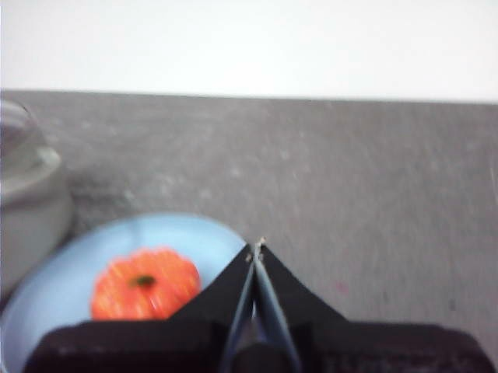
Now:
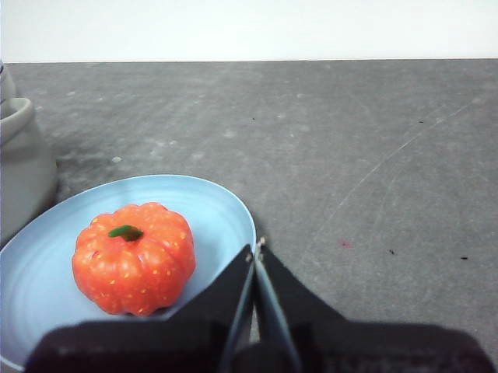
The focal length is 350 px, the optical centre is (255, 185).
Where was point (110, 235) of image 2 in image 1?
[127, 282]
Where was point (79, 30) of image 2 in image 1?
[95, 63]
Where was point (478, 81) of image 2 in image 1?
[472, 126]
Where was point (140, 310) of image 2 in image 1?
hidden
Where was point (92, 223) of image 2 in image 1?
[110, 269]
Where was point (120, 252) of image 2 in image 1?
[135, 297]
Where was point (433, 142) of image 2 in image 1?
[427, 187]
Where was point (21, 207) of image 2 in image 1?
[43, 247]
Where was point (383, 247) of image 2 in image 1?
[377, 292]
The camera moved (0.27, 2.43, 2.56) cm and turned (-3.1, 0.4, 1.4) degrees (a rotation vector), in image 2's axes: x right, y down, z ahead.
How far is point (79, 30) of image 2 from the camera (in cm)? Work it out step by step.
In image 1: (95, 63)
Lens distortion: small
With the camera's turn undone = (95, 63) rotated by (3.1, -0.4, -1.4) degrees = (85, 45)
Shift in y = 45 - 30 = 15 px
Pixels from centre = 45 - 185 = -140 px
Depth = (focal length × move down - pixels from centre × move ahead) / shift = (350 × 2.43 - (-140) × 2.56) / 15 = (850.5 - (-358.4)) / 15 = 1208.9 / 15 = 80.6 cm
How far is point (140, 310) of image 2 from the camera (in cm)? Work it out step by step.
In image 1: hidden, so can't triangulate
Depth by eye ≈ 22.5 cm
